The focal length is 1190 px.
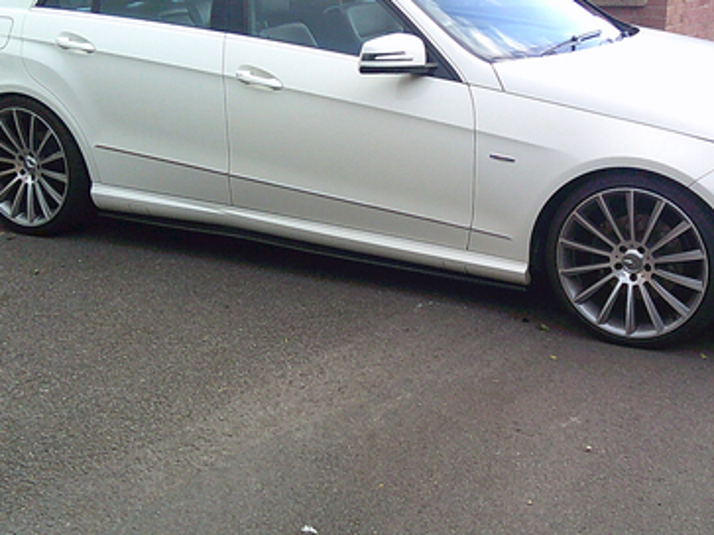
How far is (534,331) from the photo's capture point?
212 inches

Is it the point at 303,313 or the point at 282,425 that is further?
the point at 303,313

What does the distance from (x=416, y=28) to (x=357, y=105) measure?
44cm

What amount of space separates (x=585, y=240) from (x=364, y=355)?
1089 millimetres

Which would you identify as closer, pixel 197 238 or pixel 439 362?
pixel 439 362

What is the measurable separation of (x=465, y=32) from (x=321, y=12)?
2.38 ft

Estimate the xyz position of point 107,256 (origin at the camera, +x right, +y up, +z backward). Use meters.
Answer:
(-1.35, 0.06, -6.52)

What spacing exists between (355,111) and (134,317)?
1403mm

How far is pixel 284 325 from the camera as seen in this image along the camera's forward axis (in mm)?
5488

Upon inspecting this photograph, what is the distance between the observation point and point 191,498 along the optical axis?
13.1 feet

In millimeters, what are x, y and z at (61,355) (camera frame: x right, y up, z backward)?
(-1262, -375, -5181)

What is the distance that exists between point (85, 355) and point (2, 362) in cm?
34

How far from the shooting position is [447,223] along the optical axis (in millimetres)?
5446

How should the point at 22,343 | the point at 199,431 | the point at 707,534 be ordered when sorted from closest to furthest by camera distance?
the point at 707,534
the point at 199,431
the point at 22,343

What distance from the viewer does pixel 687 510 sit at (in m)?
3.84

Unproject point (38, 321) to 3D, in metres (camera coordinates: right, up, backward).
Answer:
(-1.46, -0.25, -5.57)

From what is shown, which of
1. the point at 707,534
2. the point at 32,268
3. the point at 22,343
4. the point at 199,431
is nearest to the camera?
the point at 707,534

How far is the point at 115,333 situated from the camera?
17.8 feet

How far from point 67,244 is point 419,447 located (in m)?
3.14

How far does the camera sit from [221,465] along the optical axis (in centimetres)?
420

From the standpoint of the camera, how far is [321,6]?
5791mm

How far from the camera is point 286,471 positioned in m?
4.15

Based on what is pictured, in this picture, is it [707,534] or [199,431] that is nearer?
[707,534]
